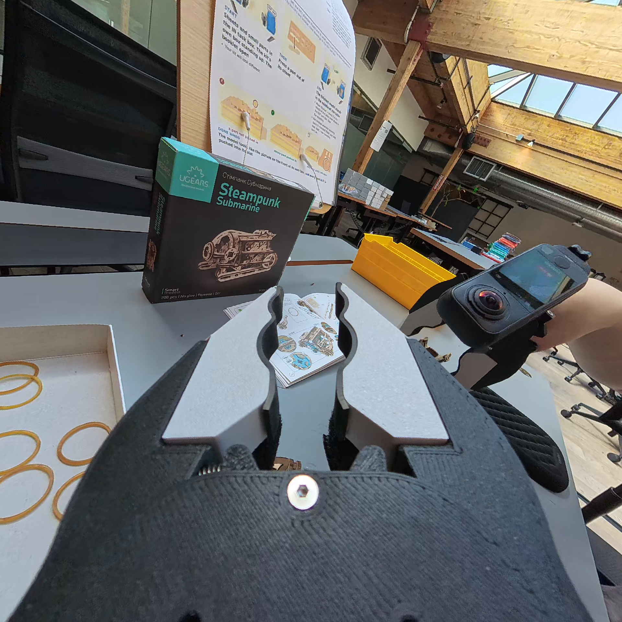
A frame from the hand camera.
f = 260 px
Input: What's the depth to the surface at (558, 54)? I need it in metres. Use a full sentence.
Output: The z-distance from the camera to the surface at (558, 54) is 3.048m.
Input: What depth would a depth sensor at the camera report for the surface at (605, 38)? I need it in metres. Use a full sentence.
Output: The range from the camera to the surface at (605, 38) is 2.839m.
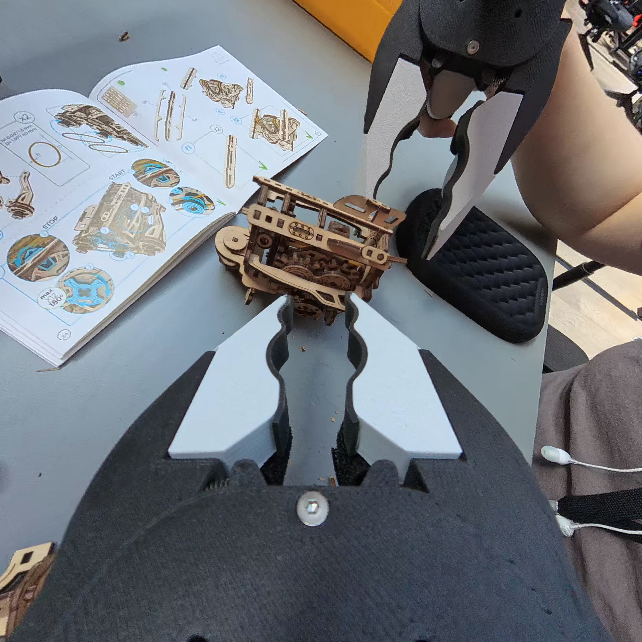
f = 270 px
Input: What's the depth to the surface at (375, 105)? I need it in metres. Use a full sentence.
Output: The z-distance from the camera to the surface at (375, 105) is 0.169m.
Input: What depth would a depth sensor at the camera report for the surface at (366, 579)? I need it in metres. Use a full sentence.
Output: The range from the camera to the surface at (366, 579) is 0.042m.
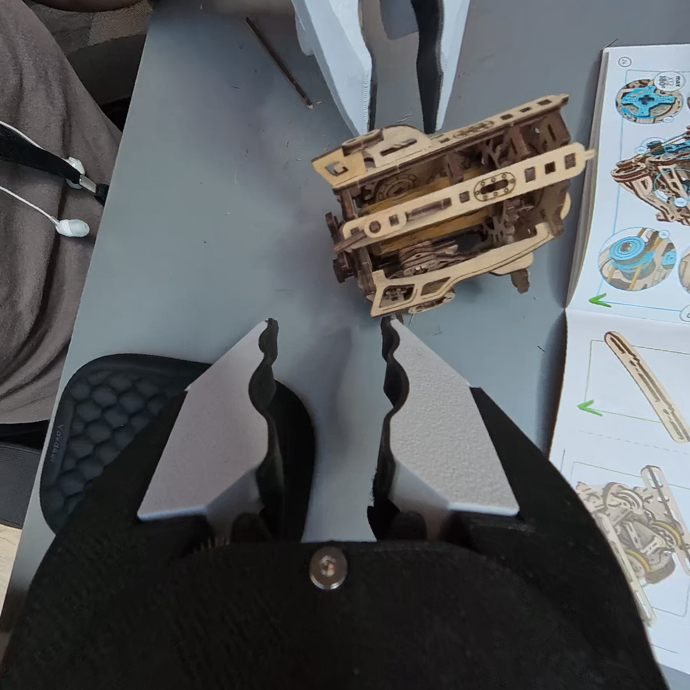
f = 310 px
Input: What's the depth to the surface at (623, 391)? I need it in metres. Use a full sentence.
Output: The z-distance from the camera to the surface at (623, 391) is 0.152m.
Input: What depth would a depth sensor at the camera report for the surface at (631, 553)? I need it in metres. Use a full sentence.
Output: The range from the camera to the surface at (631, 553) is 0.147m.
